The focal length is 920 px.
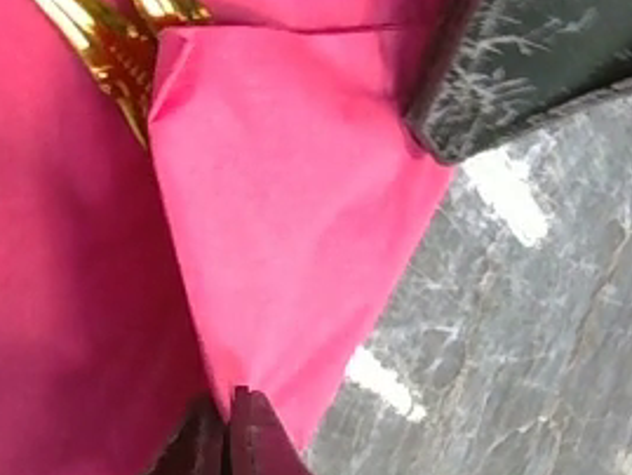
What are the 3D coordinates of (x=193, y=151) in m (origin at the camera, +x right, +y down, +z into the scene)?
(-0.018, -0.012, 0.133)

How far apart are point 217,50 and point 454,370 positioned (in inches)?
4.07

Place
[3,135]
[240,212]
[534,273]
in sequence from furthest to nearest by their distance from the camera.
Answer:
[534,273] → [240,212] → [3,135]

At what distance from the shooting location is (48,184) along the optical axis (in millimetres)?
127

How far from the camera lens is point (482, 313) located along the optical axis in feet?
0.685

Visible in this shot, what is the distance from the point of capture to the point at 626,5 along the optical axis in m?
0.150

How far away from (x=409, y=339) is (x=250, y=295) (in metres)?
0.058

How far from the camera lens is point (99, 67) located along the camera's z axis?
0.411 feet

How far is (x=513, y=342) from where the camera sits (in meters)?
0.220

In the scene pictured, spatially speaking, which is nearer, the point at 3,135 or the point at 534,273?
the point at 3,135

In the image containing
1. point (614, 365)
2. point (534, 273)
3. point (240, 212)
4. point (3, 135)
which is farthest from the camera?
point (614, 365)

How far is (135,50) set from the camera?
128 millimetres

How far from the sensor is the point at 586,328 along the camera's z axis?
24.0 centimetres

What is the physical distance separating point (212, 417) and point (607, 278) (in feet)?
0.462

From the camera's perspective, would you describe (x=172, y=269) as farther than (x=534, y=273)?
No

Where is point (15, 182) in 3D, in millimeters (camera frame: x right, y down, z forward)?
(-41, -8, 123)

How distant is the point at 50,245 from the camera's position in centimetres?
12.9

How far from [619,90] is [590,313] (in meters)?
0.097

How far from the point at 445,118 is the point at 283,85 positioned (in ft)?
0.107

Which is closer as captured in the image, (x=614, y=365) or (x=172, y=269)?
(x=172, y=269)

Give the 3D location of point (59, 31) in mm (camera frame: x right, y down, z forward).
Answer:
(-34, -27, 122)

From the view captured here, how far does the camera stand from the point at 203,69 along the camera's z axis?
13.2 centimetres
